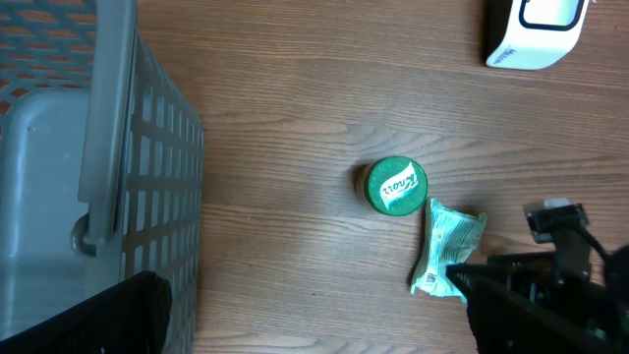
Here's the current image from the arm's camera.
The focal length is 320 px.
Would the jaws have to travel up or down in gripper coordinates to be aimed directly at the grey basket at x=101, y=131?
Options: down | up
up

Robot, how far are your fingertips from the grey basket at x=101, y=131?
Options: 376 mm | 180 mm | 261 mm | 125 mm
125 mm

